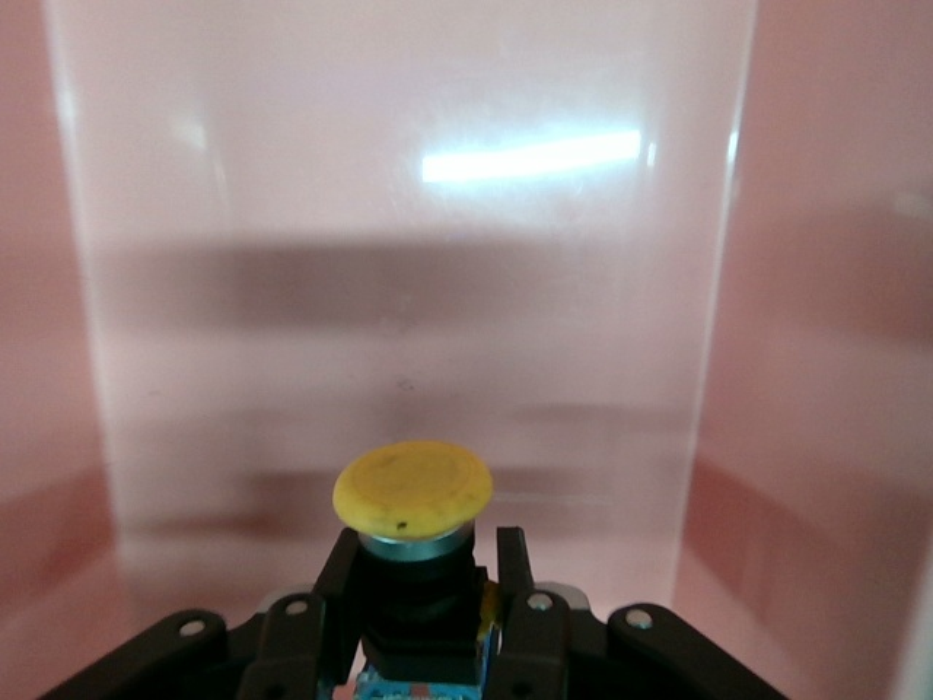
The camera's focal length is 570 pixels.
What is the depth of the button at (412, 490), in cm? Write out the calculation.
Physical size ≈ 3.8 cm
Edges: (332, 500), (491, 482)
Size in the image = √((491 - 332)² + (500 - 482)²) = 160 px
Depth = focal length × physical size / size in the image = 570 × 3.8 / 160 = 13.5 cm
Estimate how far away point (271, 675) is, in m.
0.089
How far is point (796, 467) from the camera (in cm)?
14.5
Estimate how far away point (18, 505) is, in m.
0.179
